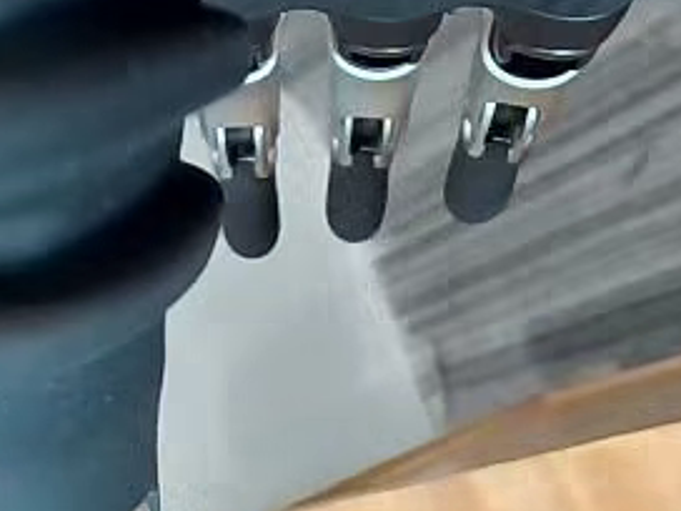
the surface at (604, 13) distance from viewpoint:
0.103 m
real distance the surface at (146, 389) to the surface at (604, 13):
0.077 m
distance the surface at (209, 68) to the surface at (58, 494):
0.036 m
